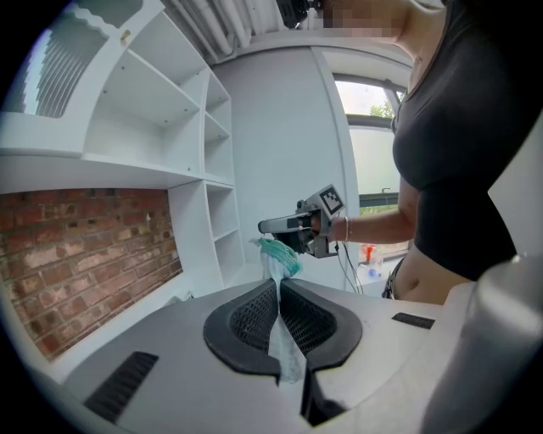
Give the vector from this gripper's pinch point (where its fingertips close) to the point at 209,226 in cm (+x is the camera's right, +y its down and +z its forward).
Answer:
(-28.0, -1.0, 38.3)

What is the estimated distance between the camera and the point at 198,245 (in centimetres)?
51.2

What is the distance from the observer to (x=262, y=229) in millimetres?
250

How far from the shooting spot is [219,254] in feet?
2.637

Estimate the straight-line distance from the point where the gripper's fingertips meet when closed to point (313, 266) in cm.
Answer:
88.8

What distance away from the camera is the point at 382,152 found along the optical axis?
1.040 meters

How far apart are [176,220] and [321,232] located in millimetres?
610

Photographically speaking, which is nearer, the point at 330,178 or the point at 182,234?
the point at 182,234

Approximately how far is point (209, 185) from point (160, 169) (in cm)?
25.3

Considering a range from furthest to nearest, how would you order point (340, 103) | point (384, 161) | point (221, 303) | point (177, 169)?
point (384, 161) → point (340, 103) → point (177, 169) → point (221, 303)

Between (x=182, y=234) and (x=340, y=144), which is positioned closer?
(x=182, y=234)

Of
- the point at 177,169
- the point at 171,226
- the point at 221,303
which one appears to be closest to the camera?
the point at 221,303

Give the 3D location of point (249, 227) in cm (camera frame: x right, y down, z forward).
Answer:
(-18.0, 8.0, 89.3)

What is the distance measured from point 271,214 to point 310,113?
0.819 metres

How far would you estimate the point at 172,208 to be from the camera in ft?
1.670

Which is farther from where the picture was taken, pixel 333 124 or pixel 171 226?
pixel 333 124

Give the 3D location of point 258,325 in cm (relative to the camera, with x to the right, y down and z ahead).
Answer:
(-1.2, 7.7, 7.4)

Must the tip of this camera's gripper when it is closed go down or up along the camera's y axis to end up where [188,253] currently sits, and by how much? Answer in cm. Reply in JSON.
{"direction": "down", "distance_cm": 12.5}

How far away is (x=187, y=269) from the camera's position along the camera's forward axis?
21.23 inches

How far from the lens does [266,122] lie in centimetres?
82.1

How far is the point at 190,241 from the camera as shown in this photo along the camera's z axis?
1.690ft

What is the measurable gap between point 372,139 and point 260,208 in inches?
52.95

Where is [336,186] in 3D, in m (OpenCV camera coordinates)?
(0.428, -0.213, 0.841)

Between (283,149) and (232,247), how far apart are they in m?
0.741

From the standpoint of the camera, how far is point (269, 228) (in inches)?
9.78

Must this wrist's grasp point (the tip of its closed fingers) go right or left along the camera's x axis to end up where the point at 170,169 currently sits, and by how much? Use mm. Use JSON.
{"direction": "left", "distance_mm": 322}

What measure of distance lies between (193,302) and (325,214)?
0.251m
